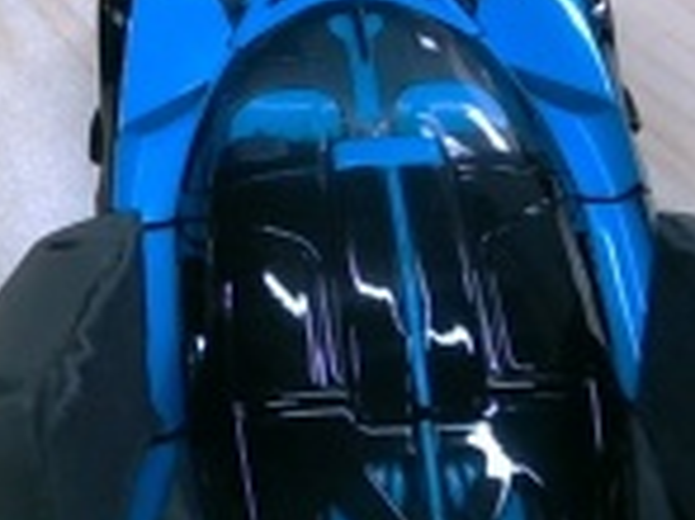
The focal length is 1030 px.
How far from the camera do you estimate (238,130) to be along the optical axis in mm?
100

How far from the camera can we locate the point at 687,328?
0.084 metres

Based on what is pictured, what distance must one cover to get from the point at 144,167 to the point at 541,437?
0.047 meters

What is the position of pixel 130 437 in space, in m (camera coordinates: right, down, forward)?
(-0.018, 0.014, 0.083)

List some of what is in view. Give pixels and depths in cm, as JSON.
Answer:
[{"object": "blue toy car", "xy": [380, 375], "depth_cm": 8.3}]

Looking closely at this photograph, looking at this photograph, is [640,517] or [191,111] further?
[191,111]

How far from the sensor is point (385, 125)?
0.099 m

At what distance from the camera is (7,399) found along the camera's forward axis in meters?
0.066

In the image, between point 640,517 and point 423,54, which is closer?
point 640,517

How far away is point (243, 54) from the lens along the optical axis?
0.112 meters

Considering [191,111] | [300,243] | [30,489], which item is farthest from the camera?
[191,111]

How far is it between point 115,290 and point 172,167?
0.079 ft

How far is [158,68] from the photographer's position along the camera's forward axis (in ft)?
0.368

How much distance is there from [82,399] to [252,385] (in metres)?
0.016

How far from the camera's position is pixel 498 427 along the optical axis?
82 mm

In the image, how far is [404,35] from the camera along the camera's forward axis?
11.1 cm

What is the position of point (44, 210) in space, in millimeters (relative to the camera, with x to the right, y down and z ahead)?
(-43, -7, 143)

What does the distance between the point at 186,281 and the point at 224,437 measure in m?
0.017
